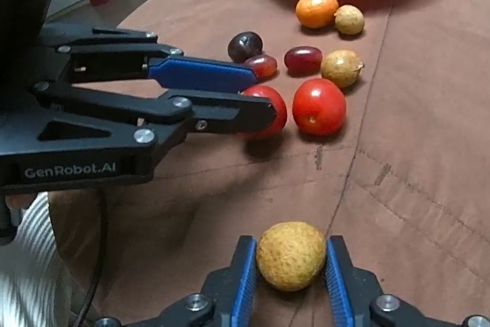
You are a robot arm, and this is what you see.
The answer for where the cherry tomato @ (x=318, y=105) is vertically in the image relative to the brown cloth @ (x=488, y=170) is up.
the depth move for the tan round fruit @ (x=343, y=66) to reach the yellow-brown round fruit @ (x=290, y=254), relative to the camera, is closer
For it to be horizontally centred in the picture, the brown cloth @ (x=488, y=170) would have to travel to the left.
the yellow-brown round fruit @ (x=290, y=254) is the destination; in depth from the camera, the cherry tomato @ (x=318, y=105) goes closer
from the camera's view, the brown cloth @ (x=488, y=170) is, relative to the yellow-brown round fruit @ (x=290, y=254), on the right.
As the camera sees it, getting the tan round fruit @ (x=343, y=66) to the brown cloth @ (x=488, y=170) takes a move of 7.5 centimeters right, 6.6 centimeters down and 4.2 centimeters back.
